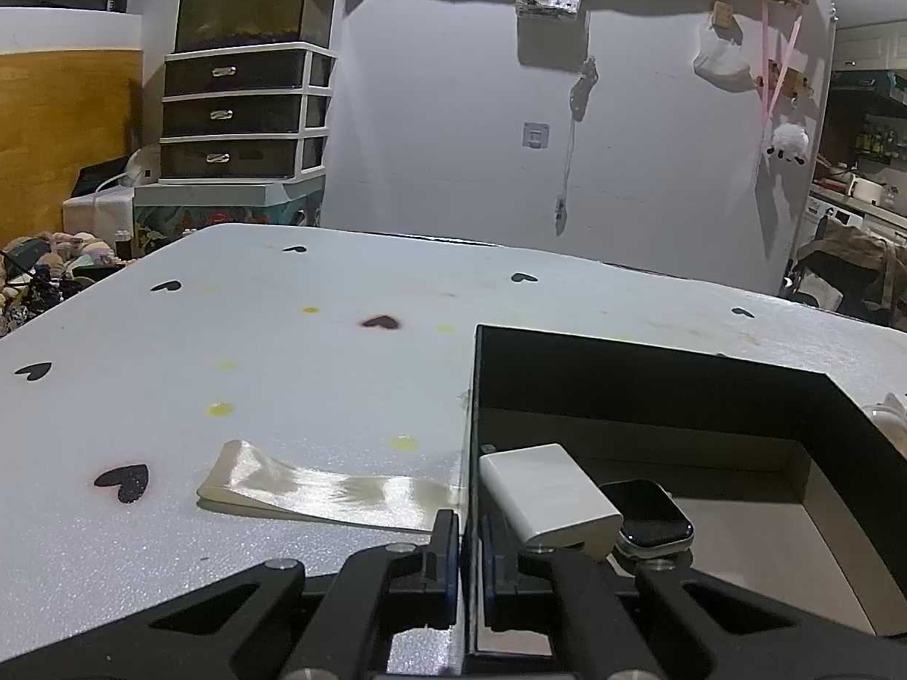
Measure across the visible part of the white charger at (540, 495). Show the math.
True size: about 5.9 cm
Endpoints: (502, 452), (598, 560)
Apparent size = sqrt((598 - 502)^2 + (560 - 452)^2) = 144 px
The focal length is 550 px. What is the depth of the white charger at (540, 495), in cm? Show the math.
Distance = focal length * true size / apparent size = 550 * 5.9 / 144 = 22.5 cm
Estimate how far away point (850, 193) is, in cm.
215.2
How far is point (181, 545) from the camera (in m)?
0.192
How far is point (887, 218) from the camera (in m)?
1.891
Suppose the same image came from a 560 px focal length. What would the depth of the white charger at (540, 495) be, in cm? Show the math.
Distance = focal length * true size / apparent size = 560 * 5.9 / 144 = 22.9 cm
